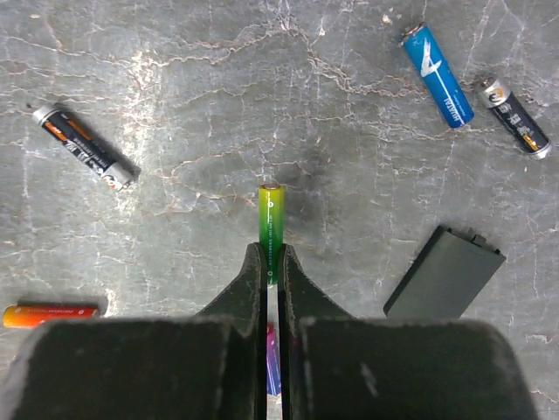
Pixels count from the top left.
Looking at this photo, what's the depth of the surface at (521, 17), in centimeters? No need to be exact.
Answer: It's about 13 centimeters away.
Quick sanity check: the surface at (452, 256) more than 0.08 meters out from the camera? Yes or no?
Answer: Yes.
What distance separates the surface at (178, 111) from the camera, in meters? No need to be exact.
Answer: That's 0.14 meters.
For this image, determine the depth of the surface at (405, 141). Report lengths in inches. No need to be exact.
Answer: Its depth is about 6 inches.
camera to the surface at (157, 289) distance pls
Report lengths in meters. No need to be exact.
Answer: 0.17 meters or so.
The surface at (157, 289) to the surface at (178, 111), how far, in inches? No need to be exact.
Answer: approx 3 inches
